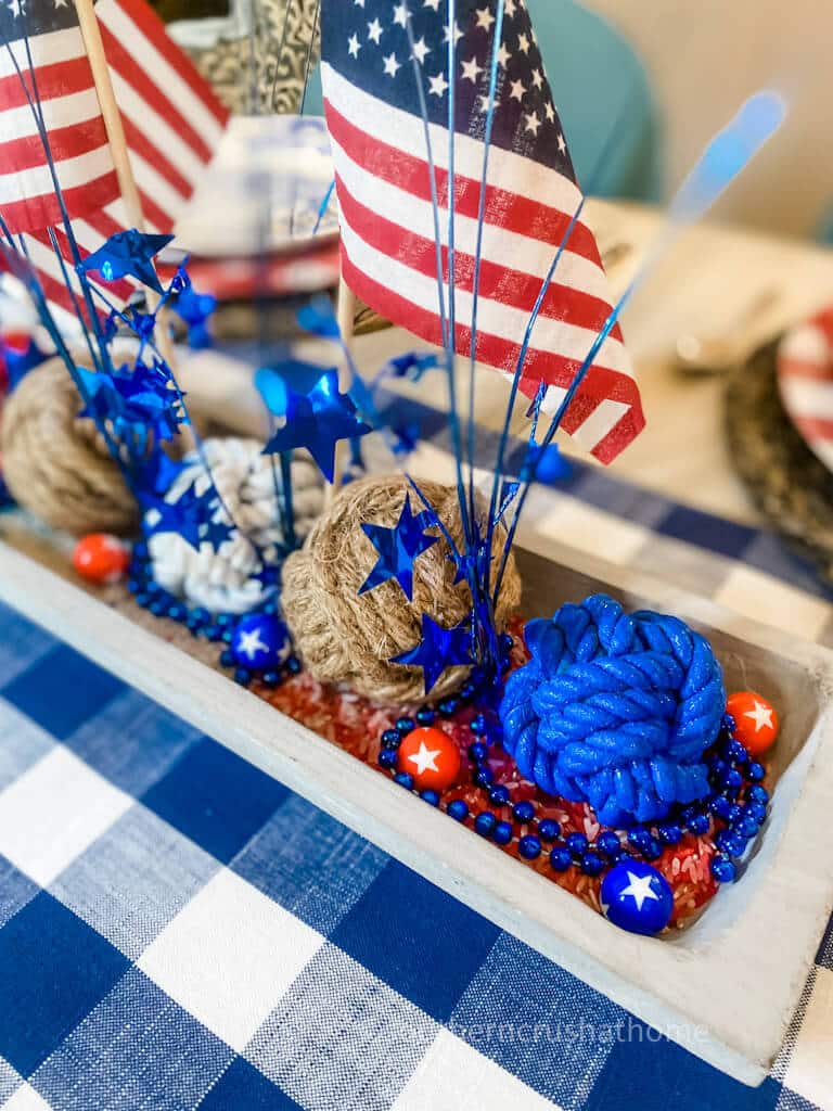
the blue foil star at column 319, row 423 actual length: 0.034 m
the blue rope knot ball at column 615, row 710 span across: 0.078 m
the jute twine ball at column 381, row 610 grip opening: 0.084 m
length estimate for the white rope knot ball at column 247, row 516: 0.082 m
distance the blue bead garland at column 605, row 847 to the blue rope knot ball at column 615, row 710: 0.056 m
